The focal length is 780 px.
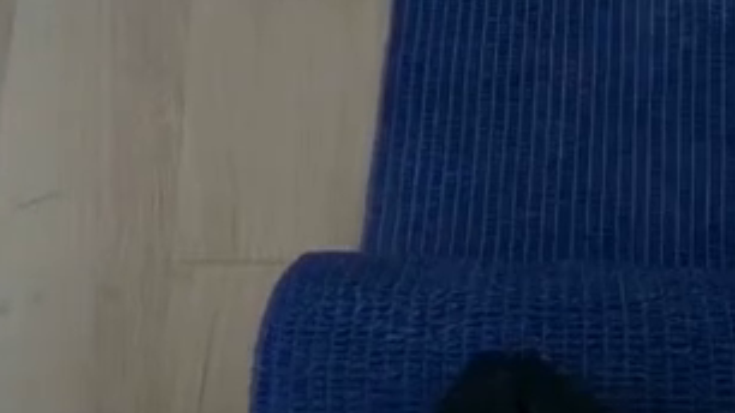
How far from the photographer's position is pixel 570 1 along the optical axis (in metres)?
0.153

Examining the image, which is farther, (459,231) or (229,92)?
(229,92)

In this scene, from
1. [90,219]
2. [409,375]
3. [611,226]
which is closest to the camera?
[409,375]

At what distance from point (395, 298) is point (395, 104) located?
5.0 cm

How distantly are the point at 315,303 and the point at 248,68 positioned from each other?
66 mm

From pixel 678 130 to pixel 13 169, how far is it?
5.28 inches

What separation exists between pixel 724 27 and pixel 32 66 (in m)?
0.143

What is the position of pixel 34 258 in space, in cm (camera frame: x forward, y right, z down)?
(16.3, -6.6, 1.1)

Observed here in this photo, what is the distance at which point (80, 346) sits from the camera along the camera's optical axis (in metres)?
0.155

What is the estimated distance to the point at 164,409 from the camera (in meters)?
0.148

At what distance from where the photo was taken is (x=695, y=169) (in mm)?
139

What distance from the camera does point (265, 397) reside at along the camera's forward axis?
117mm

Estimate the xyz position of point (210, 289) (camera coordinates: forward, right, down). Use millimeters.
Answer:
(154, -30, 16)

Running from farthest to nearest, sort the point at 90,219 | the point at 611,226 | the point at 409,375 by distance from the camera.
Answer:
the point at 90,219 > the point at 611,226 > the point at 409,375

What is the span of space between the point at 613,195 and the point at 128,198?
0.314 ft

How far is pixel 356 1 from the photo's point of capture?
0.542 ft

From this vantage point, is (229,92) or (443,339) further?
(229,92)

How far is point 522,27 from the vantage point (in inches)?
6.03

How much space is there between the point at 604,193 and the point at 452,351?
0.160ft

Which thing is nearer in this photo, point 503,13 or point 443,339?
point 443,339

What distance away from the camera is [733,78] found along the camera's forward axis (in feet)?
0.467

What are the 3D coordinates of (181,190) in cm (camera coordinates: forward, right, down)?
(16.1, -3.7, -0.3)

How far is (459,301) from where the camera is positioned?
116 mm
